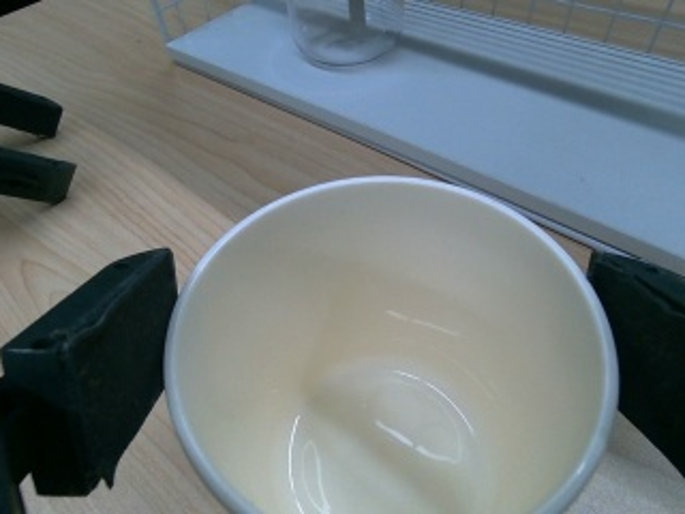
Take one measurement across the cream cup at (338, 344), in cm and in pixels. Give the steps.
Real size ≈ 7.7 cm
Opposite edges: (165, 344), (613, 344)
Size in pixels = 613 − 165 = 448 px
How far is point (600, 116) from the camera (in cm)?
24.1
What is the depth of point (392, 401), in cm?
12.2
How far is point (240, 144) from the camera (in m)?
0.279
